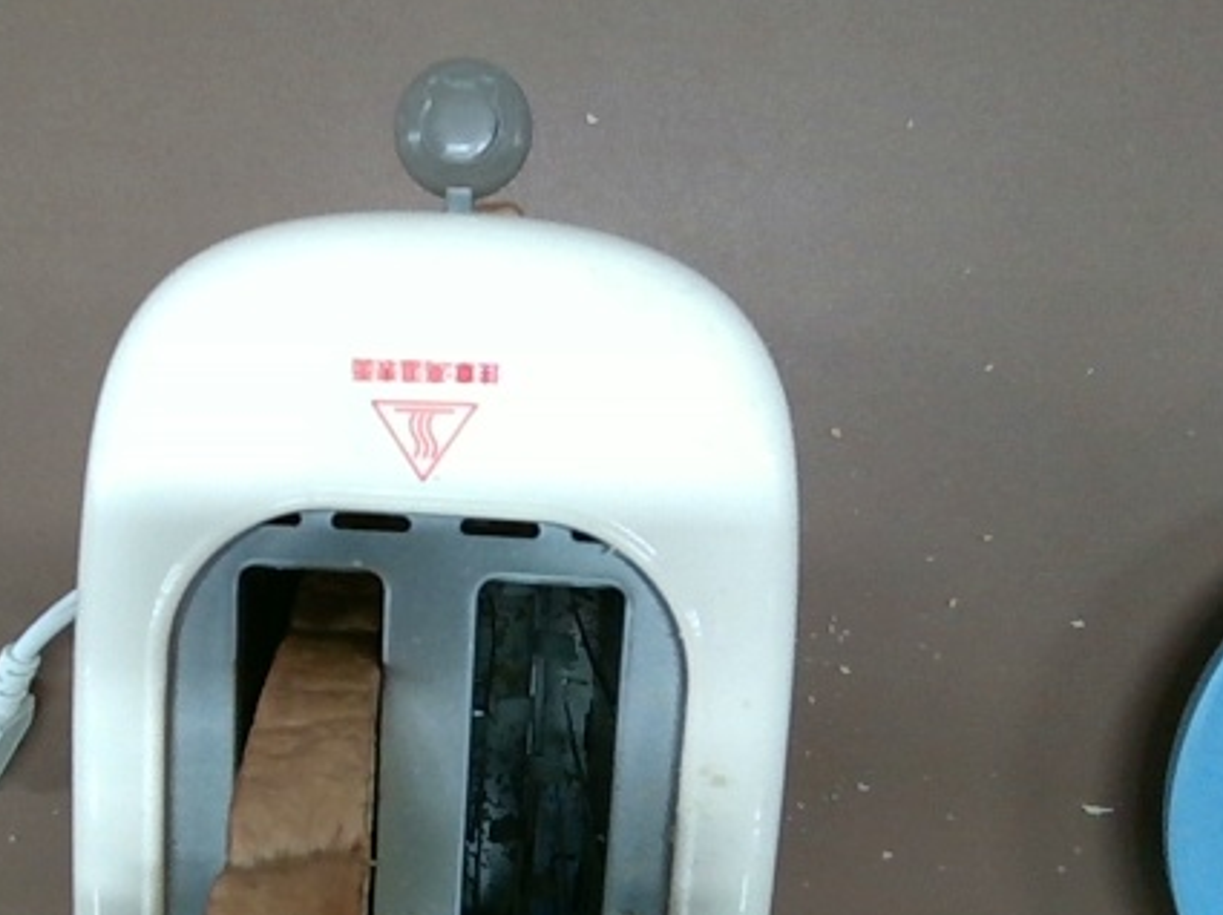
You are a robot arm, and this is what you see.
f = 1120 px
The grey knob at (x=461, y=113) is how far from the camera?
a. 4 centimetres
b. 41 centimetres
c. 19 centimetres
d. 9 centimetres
c
